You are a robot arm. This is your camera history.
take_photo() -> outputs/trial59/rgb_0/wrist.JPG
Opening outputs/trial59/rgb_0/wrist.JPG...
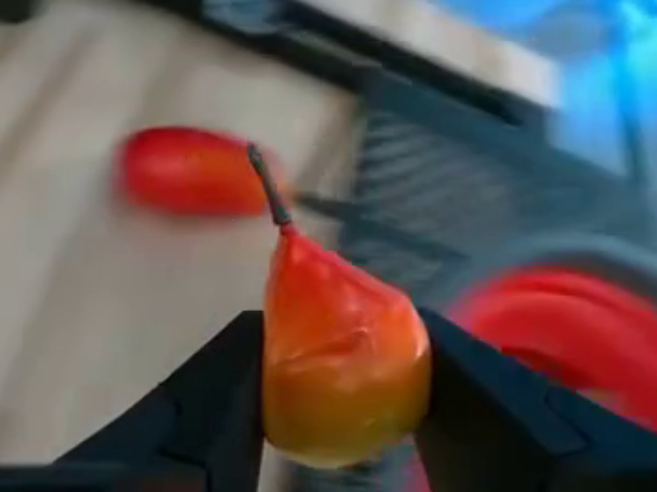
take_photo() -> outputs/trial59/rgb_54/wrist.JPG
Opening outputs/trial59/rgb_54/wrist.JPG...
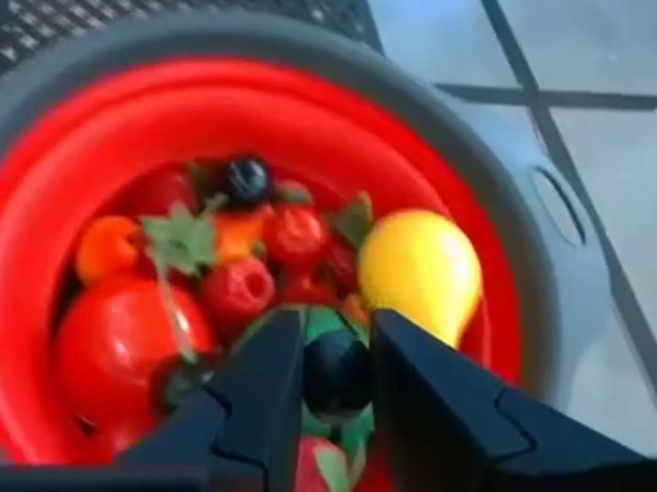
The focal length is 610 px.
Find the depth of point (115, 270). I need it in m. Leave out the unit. 0.212
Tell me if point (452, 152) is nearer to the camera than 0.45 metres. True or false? True
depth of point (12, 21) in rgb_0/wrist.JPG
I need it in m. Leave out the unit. 0.437
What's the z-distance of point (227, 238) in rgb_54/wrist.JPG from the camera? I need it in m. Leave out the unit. 0.220
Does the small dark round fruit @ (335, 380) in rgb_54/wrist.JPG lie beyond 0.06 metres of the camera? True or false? True
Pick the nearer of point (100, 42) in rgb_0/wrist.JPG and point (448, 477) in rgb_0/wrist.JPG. point (448, 477) in rgb_0/wrist.JPG
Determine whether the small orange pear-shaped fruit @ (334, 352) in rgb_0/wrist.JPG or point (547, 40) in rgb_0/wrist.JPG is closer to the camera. small orange pear-shaped fruit @ (334, 352) in rgb_0/wrist.JPG
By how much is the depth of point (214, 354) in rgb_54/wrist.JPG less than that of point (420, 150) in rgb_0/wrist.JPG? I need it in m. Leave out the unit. 0.161
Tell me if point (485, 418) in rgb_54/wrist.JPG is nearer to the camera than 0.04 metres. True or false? False
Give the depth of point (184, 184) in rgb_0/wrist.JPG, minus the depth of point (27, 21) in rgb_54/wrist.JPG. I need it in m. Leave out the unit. 0.096
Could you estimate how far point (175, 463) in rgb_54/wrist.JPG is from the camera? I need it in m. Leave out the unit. 0.057
